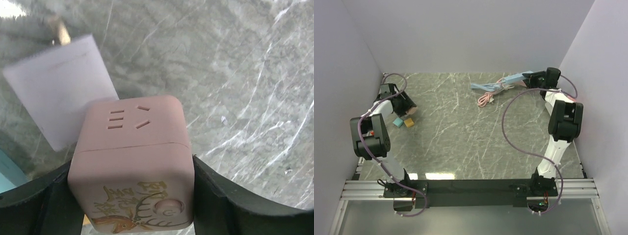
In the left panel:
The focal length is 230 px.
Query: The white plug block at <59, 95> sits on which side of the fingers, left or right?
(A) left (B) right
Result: (A) left
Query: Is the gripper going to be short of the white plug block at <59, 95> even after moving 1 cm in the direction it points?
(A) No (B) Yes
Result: (B) Yes
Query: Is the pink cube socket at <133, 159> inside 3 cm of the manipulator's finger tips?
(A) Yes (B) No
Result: (B) No
